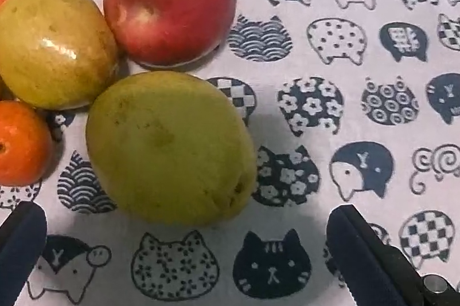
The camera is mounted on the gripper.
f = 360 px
Is the pear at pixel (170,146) to the right of the cat-print cloth at pixel (371,64) or to the left of it, in the image?
Left
Does the pear have a width below 1 inch?
No
In this photo, which way must the cat-print cloth at pixel (371,64) travel vertically to reach the pear: up or down?
Down
Which way does the pear need to move relative to the camera to reach the cat-print cloth at pixel (371,64), farther or closer?
Farther
